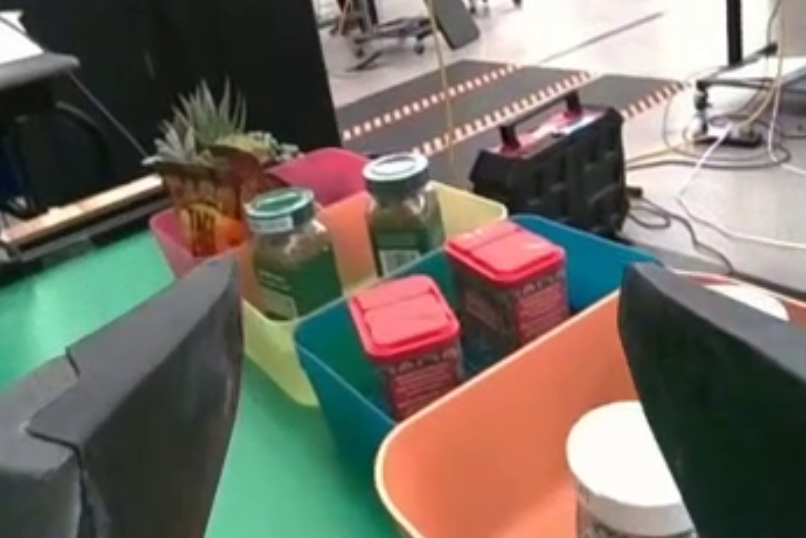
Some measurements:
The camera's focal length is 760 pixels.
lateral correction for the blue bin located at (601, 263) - Right.
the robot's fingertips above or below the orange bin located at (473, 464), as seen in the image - Above.
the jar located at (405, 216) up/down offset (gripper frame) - Down by 0.154 m.
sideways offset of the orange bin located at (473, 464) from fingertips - Right by 0.035 m.
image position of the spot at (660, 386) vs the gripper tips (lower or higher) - Lower.
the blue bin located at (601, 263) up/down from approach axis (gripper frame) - Down by 0.163 m.
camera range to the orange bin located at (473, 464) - 0.331 m.
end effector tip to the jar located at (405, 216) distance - 0.391 m.
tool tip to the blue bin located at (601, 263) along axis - 0.312 m.
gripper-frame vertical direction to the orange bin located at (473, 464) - Down.
